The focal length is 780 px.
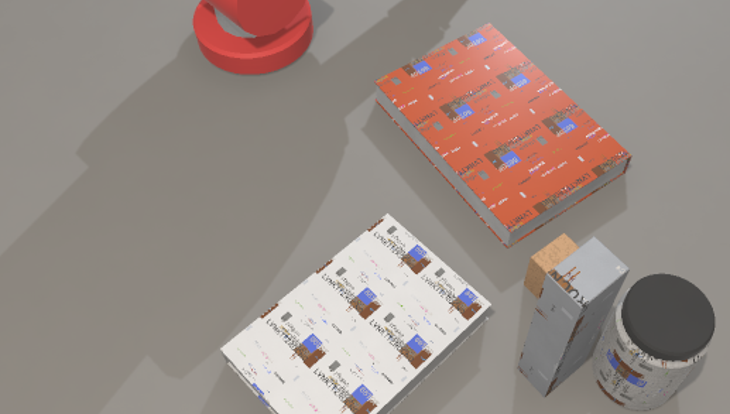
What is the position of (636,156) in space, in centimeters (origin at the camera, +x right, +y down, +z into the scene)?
(30.4, -5.7, 85.2)

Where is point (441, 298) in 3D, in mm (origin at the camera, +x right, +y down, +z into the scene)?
(72, 86, 732)

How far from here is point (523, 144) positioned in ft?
2.712

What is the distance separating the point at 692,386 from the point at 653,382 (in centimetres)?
9.8

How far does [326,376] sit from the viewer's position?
697 mm

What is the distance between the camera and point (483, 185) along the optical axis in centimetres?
80.0

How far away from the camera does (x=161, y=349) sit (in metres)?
0.753

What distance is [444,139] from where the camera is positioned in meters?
0.835

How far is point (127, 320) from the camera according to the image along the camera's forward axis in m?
0.772

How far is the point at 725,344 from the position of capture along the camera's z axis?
0.726m

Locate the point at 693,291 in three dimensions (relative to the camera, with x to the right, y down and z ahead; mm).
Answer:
(269, 69, 620)

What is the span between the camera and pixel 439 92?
87.2cm

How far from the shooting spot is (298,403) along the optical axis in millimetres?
685
